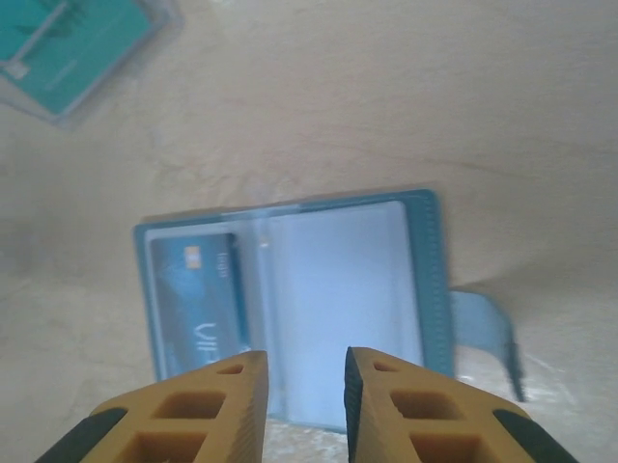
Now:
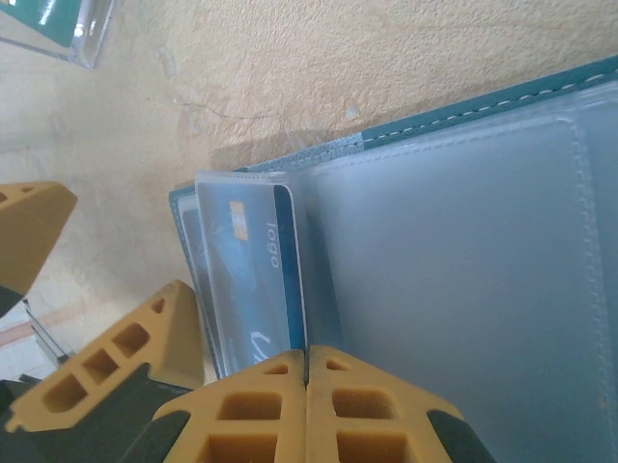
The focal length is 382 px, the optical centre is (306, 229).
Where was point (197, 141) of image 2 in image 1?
[172, 190]
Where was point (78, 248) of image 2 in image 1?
out of view
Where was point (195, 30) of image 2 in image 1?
[184, 123]
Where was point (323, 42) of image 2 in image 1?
[272, 143]
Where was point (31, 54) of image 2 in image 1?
out of view
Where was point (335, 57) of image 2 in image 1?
[279, 150]
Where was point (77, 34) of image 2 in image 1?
[68, 108]
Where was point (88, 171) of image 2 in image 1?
[29, 213]
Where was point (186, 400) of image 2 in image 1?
on the gripper
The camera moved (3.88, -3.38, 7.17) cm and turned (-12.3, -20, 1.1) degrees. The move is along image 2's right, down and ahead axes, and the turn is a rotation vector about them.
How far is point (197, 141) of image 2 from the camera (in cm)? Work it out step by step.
Same point in image 1: (172, 190)
Lens distortion: small
Corrected for the turn = (172, 190) rotated by (12.3, 20, -1.1) degrees = (307, 109)
Shift in x = 307 - 197 = 110 px
Pixels from centre = 307 - 306 = 1 px
Depth = (focal length * move right - pixels from centre * move ahead) / shift = (382 * 3.88 - 1 * 7.17) / 110 = (1482.16 - 7.17) / 110 = 1474.99 / 110 = 13.4 cm
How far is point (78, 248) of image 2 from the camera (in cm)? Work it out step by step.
Same point in image 1: out of view, so can't triangulate
Depth by eye: about 29.0 cm
